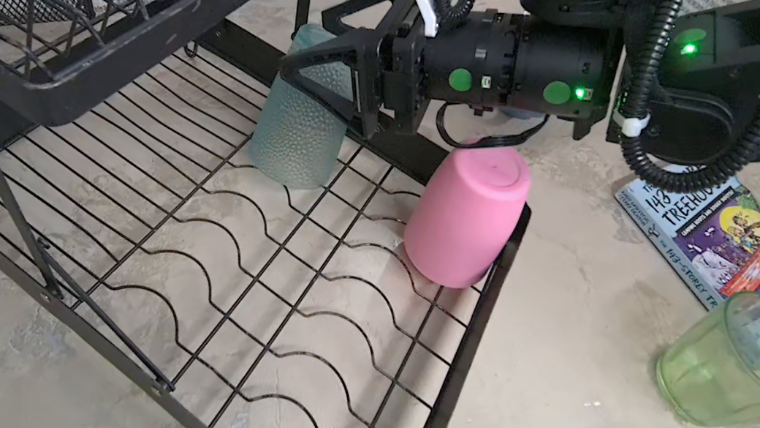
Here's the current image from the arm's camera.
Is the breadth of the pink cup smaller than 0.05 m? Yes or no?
no
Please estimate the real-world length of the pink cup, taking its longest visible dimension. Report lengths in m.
0.115
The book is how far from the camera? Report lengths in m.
0.490
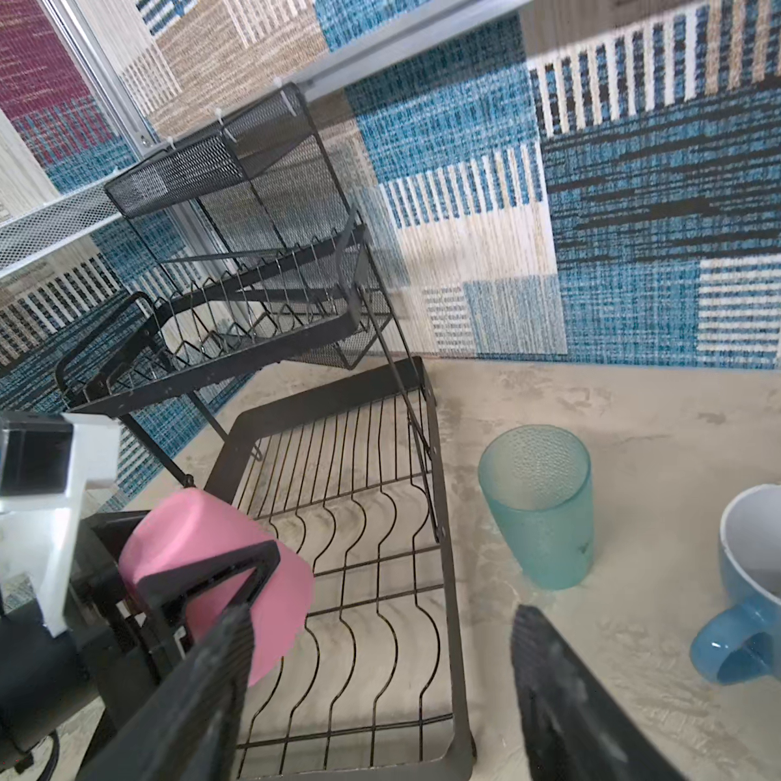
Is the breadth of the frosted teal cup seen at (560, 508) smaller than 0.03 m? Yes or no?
no
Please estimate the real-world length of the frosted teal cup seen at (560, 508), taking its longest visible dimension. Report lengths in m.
0.124
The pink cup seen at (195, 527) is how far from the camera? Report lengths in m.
0.243
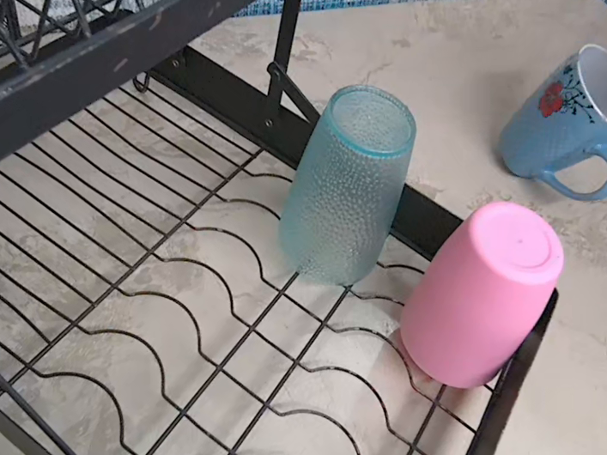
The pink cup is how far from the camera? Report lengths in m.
0.334
